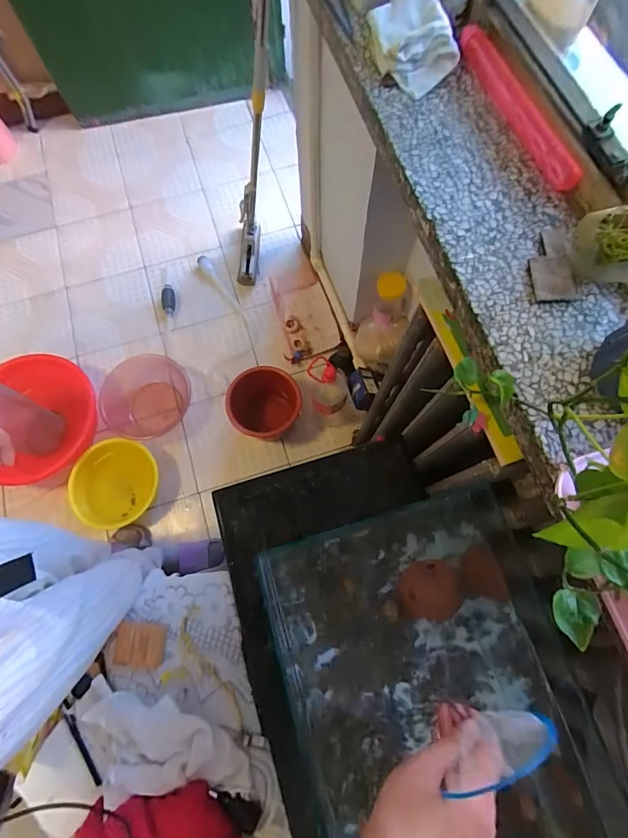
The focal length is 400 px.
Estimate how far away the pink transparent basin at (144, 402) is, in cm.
128.6
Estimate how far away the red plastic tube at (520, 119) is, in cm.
50.2
